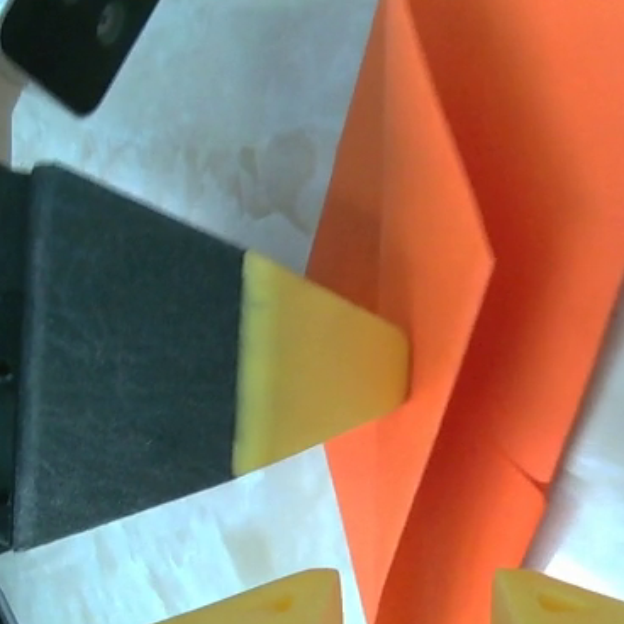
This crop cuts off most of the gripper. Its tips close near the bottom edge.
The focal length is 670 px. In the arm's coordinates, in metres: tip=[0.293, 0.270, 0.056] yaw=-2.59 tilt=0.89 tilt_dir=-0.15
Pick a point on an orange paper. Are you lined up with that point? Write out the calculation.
Orange paper: at (528, 70)
Going straight down, the gripper lands at: (581, 545)
Offset right in the image ≈ -0.006 m
Offset up in the image ≈ 0.094 m
Image right, in the arm's axes = (cos(yaw), sin(yaw)) = (cos(-2.59), sin(-2.59)) = (-0.852, -0.524)
Image up, in the arm's axes = (-sin(yaw), cos(yaw)) = (0.524, -0.852)
Move = offset right × image right + offset up × image up = -0.006 × (-0.852, -0.524) + 0.094 × (0.524, -0.852) = (0.054, -0.077) m
New position = tip + move = (0.293, 0.270) + (0.054, -0.077) = (0.347, 0.193) m
Length of the move = √(0.054² + (-0.077)²) = 0.094 m
Lined up (within 0.02 m)? 0.094 ≥ 0.02, so no
